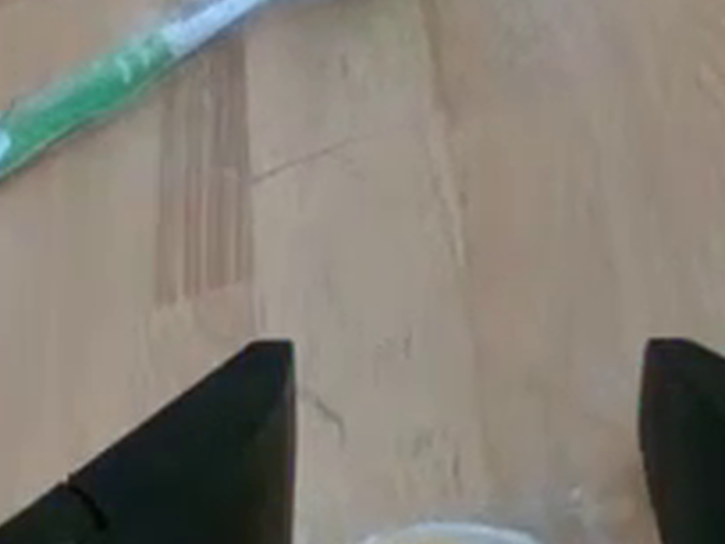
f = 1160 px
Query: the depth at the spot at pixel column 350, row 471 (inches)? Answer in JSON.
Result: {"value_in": 8.2}
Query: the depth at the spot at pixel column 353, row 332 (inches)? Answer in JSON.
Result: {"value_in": 8.5}
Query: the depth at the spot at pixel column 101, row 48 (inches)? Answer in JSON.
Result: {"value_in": 11.0}
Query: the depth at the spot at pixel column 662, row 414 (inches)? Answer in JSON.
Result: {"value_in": 4.0}
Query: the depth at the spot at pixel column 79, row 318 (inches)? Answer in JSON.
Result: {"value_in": 10.2}
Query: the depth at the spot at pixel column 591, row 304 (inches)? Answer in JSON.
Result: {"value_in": 7.5}
